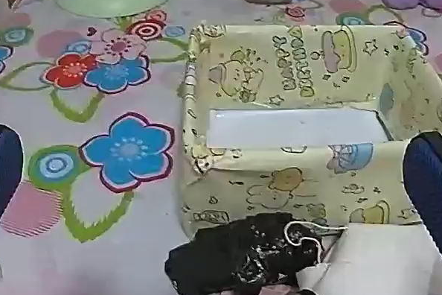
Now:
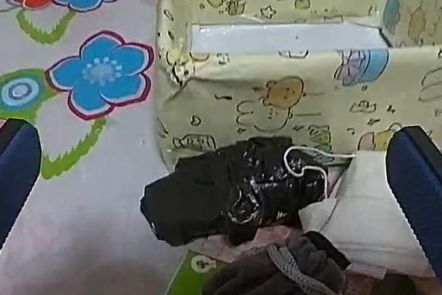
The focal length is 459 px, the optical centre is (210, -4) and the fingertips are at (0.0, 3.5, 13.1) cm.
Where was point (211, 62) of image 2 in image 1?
[227, 156]
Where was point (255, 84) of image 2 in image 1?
[262, 173]
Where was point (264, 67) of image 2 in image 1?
[269, 161]
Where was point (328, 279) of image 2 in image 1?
out of view
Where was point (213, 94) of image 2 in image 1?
[228, 180]
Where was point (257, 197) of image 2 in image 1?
[261, 262]
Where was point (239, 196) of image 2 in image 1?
[247, 260]
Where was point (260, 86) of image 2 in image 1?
[266, 174]
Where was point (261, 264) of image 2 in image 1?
out of view
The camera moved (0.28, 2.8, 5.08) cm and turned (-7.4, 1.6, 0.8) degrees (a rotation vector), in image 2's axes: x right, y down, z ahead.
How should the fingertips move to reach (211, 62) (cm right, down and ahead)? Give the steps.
Same point in image 1: (227, 156)
Lens distortion: too large to triangulate
Depth by eye ≈ 21.2 cm
Right of the camera = (x - centre x) · depth / focal length = (211 - 210) · 21.2 / 459 = 0.0 cm
Down from the camera = (y - centre y) · depth / focal length = (62 - (-4)) · 21.2 / 459 = 3.0 cm
Offset = (right, down, depth) - fingertips = (0.0, 3.0, 21.2) - (0.0, 3.5, 13.1) = (0.0, -0.5, 8.1) cm
Between the fingers? no
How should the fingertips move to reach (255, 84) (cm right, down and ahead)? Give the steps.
Same point in image 1: (262, 173)
Lens distortion: too large to triangulate
Depth by eye ≈ 21.8 cm
Right of the camera = (x - centre x) · depth / focal length = (255 - 210) · 21.8 / 459 = 2.1 cm
Down from the camera = (y - centre y) · depth / focal length = (84 - (-4)) · 21.8 / 459 = 4.2 cm
Offset = (right, down, depth) - fingertips = (2.1, 4.2, 21.8) - (0.0, 3.5, 13.1) = (2.1, 0.7, 8.7) cm
Between the fingers? no
